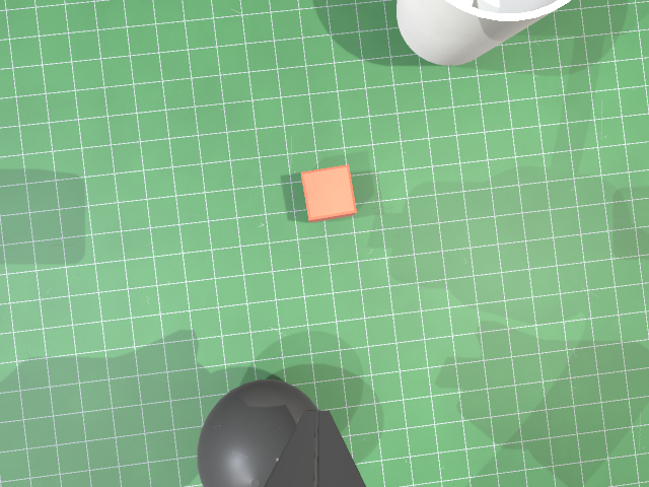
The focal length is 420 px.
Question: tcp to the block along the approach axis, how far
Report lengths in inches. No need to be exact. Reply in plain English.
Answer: Ignoring sideways offset, the block is ahead of the fingertips along the gripper's pointing direction by 5in.

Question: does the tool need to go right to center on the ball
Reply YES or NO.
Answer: NO

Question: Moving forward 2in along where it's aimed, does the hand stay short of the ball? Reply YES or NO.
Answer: NO

